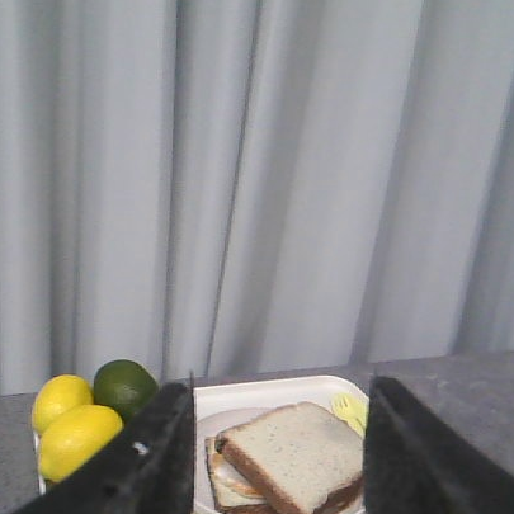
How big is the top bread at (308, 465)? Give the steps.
Actual span ≈ 10.8 cm
Endpoints: (261, 415), (347, 505)
Apparent span = √((347 − 261)² + (505 − 415)²) = 124 px
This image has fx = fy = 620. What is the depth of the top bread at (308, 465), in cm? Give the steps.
Depth = focal length × actual span ÷ apparent span = 620 × 10.8 ÷ 124 = 54.0 cm
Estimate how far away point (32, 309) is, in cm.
68.5
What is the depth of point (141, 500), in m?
0.08
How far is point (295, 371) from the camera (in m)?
0.81
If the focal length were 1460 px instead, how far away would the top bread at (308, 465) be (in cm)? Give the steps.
Depth = focal length × actual span ÷ apparent span = 1460 × 10.8 ÷ 124 = 127.2 cm
